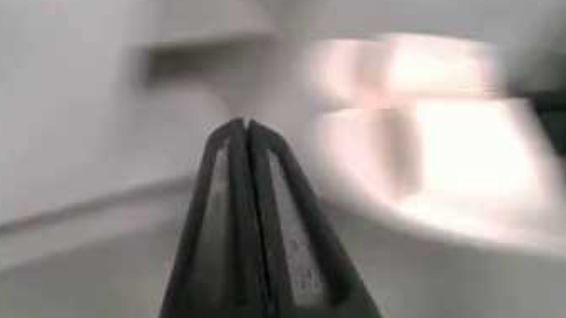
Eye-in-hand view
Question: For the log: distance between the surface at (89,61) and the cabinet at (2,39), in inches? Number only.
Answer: 3.3

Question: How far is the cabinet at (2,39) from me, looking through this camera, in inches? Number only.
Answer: 15.2

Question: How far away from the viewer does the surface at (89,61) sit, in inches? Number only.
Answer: 18.0

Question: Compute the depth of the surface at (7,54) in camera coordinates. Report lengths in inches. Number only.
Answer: 15.6

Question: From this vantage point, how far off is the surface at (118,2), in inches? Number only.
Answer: 17.2

